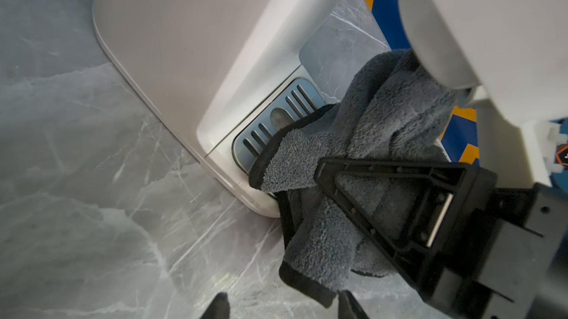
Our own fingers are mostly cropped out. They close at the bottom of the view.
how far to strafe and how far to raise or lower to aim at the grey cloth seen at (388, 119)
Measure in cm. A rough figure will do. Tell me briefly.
Just 6 cm right and 5 cm up.
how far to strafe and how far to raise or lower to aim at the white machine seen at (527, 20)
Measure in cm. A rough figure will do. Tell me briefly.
Just 6 cm right and 9 cm up.
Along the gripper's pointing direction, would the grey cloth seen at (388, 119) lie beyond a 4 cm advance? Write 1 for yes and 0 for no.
1
